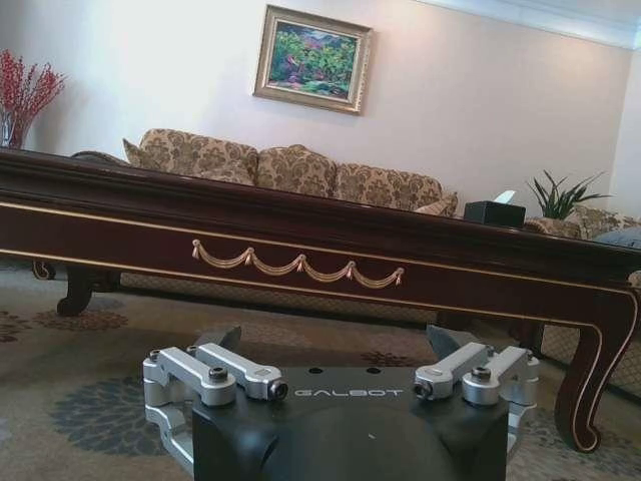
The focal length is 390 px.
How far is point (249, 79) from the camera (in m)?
2.821
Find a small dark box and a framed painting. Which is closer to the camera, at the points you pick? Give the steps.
Small dark box: at (491, 212), depth ≈ 107.5 cm
Framed painting: at (312, 62), depth ≈ 286.2 cm
Comparison: 107.5 < 286.2
Answer: small dark box
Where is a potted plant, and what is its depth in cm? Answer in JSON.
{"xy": [557, 202], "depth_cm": 285.1}
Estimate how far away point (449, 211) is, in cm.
221.5
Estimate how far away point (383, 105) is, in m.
2.947
